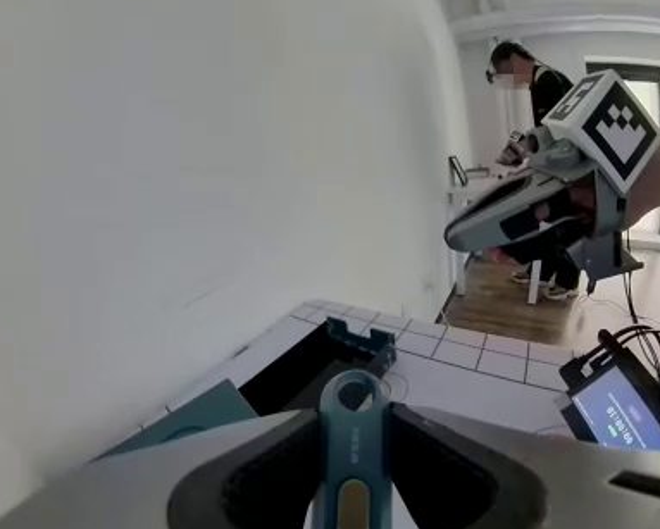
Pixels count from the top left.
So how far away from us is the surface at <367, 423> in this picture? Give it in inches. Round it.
roughly 4 inches
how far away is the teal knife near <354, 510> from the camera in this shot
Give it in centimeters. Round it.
roughly 7 centimeters
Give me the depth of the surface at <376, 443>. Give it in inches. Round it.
roughly 3 inches
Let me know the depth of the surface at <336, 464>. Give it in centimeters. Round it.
roughly 8 centimeters
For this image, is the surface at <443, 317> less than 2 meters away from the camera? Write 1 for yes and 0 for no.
1
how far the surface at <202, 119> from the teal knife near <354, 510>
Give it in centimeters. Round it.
roughly 51 centimeters
